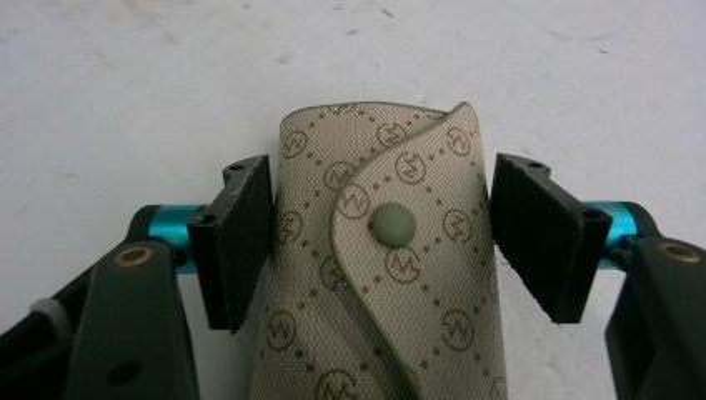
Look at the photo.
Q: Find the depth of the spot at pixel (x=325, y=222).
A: Approx. 8.6 cm
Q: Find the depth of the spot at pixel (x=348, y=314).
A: Approx. 7.9 cm
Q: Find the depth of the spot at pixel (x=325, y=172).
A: Approx. 9.1 cm
